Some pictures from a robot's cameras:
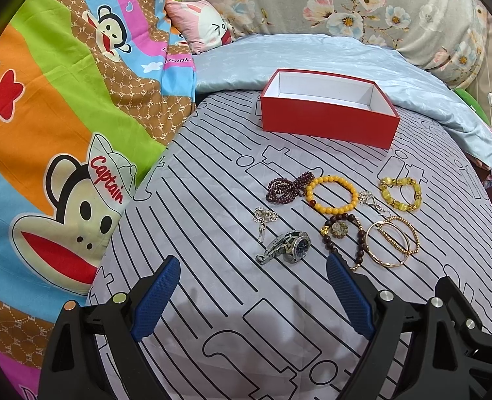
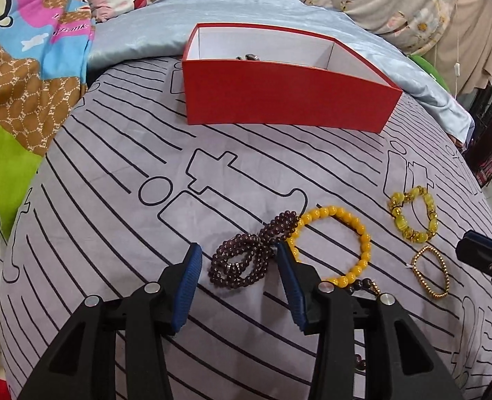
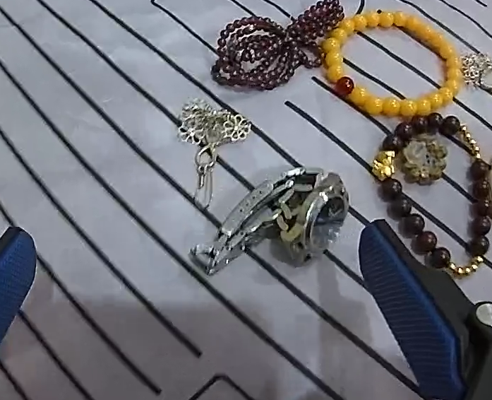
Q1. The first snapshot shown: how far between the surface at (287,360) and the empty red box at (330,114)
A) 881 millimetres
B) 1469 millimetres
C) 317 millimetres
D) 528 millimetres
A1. C

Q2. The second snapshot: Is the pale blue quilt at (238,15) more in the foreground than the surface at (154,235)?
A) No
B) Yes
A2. A

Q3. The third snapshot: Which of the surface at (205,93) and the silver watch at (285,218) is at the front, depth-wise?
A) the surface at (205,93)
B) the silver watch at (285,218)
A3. B

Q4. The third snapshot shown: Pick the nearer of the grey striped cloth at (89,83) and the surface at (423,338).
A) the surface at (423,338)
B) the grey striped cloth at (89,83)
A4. A

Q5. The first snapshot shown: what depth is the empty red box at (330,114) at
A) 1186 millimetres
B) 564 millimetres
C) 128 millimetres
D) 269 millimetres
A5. D

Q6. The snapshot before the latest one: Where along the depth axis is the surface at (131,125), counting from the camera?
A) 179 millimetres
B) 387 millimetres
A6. A

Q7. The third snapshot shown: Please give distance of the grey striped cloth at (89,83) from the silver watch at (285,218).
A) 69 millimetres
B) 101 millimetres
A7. B

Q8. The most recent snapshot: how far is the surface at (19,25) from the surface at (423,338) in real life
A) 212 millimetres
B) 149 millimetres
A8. A

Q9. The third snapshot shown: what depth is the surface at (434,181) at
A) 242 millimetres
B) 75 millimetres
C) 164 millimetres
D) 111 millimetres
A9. C

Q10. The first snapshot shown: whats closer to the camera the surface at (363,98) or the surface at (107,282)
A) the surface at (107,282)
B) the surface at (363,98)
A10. A

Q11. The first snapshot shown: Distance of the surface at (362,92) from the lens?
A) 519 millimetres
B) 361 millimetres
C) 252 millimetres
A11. B

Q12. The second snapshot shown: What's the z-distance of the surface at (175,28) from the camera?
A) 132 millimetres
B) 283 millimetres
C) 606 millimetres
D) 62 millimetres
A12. B

